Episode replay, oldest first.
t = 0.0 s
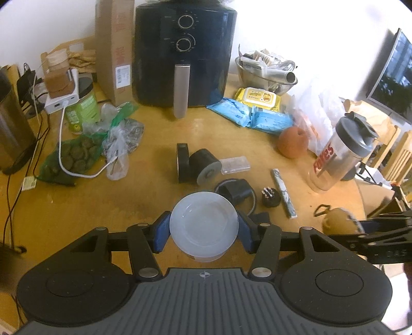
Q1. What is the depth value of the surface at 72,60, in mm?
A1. Around 479 mm.

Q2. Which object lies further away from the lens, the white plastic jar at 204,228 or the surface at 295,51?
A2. The surface at 295,51.

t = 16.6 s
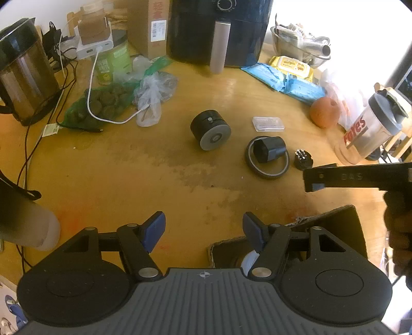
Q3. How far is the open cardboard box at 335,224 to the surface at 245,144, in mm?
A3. Around 222 mm.

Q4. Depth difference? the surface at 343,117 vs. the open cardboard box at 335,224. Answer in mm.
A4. Around 139 mm.

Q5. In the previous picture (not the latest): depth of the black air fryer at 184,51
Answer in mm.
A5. Around 361 mm.

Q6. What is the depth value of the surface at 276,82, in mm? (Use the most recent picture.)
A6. Around 432 mm.

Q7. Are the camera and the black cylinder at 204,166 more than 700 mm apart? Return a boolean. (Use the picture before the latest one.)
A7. False

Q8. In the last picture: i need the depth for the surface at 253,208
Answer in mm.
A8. Around 296 mm.

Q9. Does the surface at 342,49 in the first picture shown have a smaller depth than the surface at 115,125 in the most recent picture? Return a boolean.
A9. False

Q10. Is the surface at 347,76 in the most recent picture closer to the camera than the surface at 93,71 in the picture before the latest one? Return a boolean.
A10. True

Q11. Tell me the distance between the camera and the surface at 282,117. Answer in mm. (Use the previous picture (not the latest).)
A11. Around 478 mm.

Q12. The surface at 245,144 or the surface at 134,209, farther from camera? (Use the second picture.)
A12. The surface at 245,144.

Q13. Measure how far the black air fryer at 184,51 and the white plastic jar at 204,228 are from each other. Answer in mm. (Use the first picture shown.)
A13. Around 385 mm.

